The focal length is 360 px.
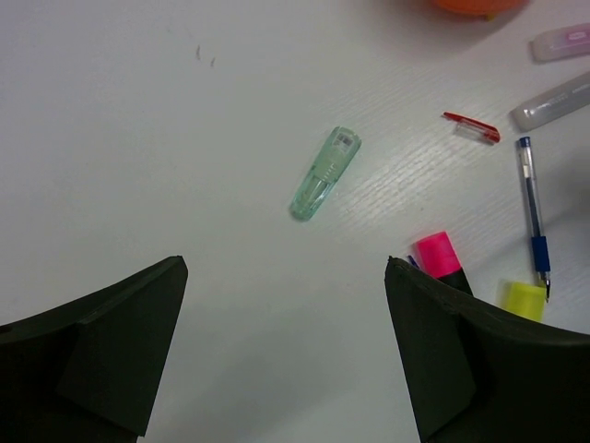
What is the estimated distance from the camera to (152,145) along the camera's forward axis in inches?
12.89

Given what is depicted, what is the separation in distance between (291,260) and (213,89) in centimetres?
17.0

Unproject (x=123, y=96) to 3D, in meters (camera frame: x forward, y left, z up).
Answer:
(0.333, 0.162, 0.116)

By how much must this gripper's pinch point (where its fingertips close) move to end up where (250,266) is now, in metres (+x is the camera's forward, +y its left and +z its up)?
(0.164, 0.035, -0.020)

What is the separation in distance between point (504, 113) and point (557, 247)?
4.77 inches

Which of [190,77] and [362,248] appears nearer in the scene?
[362,248]

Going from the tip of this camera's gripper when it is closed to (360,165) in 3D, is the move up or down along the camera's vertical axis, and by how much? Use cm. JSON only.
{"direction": "up", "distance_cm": 6.7}

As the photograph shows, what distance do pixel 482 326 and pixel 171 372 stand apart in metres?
0.297

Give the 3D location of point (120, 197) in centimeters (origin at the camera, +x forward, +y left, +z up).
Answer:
(32.5, 16.1, 2.2)

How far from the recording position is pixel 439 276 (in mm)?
289

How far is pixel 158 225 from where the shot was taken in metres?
0.321

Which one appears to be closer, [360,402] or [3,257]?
[360,402]

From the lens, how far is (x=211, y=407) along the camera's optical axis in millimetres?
305

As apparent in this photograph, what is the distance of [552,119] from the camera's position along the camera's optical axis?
30.3 centimetres

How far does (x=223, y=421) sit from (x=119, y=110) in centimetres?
29.2

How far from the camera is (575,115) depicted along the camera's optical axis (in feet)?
1.003

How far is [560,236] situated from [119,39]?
1.415 ft

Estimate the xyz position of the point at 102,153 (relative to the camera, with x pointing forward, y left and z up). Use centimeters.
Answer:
(33.0, 18.0, 6.3)

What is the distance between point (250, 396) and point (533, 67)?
1.224ft

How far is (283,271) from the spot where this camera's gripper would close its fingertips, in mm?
163

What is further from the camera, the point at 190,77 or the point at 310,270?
the point at 190,77

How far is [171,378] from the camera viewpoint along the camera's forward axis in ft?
1.015

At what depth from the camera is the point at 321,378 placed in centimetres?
30.2

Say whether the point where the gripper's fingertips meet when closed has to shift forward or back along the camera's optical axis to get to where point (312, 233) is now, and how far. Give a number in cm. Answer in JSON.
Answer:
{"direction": "forward", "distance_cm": 16.3}

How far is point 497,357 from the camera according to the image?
66 millimetres
